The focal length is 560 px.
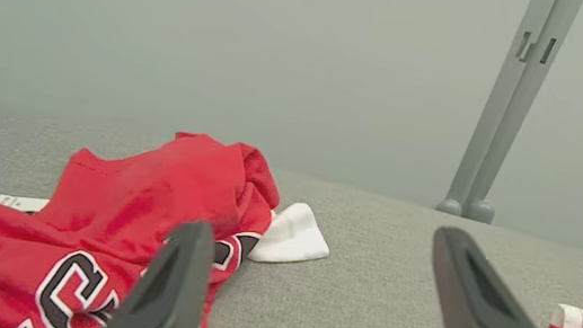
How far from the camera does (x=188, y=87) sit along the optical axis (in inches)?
30.34

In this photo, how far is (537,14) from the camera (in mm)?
706

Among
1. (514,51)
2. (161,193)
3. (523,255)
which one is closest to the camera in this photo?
(161,193)

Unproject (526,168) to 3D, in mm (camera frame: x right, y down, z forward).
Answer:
(344, 6, 806)

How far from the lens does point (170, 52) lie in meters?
0.751

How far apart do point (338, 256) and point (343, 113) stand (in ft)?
1.383

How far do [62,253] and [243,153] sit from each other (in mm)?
131

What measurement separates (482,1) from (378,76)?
0.156 m

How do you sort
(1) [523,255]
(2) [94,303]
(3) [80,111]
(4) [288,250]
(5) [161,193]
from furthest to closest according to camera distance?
(3) [80,111]
(1) [523,255]
(4) [288,250]
(5) [161,193]
(2) [94,303]

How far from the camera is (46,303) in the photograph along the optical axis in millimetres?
222

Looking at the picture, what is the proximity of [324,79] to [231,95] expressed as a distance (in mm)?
128

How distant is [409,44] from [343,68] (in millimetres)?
91

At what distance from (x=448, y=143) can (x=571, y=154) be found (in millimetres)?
184

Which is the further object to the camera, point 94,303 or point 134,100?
point 134,100

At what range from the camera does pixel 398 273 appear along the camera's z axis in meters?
0.376

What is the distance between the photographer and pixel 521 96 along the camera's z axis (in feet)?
2.492

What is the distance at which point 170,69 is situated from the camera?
76.1 centimetres

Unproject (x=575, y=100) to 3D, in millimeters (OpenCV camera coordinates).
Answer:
(390, -88, 758)

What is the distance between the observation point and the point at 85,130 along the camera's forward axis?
473 millimetres

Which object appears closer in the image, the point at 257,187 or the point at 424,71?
the point at 257,187

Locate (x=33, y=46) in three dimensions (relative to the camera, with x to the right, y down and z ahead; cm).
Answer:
(-34.6, -15.7, 75.8)

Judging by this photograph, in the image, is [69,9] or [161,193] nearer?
[161,193]

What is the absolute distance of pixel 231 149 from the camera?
0.340 metres
